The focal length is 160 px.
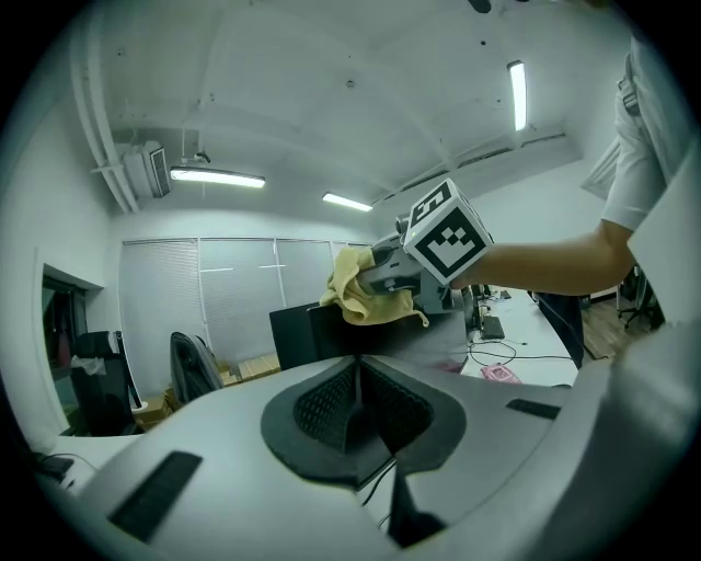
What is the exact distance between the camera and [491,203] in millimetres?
2639

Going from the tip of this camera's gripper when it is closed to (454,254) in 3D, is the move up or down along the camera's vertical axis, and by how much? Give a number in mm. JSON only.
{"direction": "up", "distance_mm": 74}

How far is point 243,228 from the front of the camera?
90.91 inches

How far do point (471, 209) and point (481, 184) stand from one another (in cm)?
414.6

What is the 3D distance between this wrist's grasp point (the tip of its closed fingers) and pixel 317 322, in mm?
98

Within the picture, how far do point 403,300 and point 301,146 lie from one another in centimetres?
281.7

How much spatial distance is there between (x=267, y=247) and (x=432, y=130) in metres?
3.372

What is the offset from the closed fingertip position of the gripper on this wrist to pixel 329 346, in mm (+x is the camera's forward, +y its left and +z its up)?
(88, 37, -37)

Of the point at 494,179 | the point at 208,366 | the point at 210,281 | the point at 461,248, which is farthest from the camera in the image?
the point at 494,179

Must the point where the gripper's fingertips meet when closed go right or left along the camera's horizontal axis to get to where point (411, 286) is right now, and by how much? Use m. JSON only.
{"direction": "right", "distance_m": 0.069}

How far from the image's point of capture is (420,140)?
2433 mm

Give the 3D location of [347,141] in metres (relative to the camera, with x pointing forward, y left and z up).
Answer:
(2.334, 0.078, 2.262)

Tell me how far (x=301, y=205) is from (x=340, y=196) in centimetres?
93.0

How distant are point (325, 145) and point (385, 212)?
8.301 ft

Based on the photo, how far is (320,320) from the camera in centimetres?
19.7

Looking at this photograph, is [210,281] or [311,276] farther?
[311,276]

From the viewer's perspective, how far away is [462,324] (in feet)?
1.762

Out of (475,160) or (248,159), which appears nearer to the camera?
(248,159)

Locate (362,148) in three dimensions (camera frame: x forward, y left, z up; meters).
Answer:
(2.531, -0.172, 2.290)

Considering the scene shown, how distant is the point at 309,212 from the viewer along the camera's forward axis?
3.235 m

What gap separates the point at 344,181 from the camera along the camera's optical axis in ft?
11.125

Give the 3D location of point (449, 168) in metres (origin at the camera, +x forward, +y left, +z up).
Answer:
(2.974, -2.161, 2.398)

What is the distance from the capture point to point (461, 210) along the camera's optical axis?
125 millimetres

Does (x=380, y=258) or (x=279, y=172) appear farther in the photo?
(x=279, y=172)

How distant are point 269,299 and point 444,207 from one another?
2699 millimetres

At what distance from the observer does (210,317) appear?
178.3 centimetres

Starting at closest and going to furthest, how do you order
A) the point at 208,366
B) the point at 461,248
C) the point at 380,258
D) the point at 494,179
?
1. the point at 461,248
2. the point at 380,258
3. the point at 208,366
4. the point at 494,179
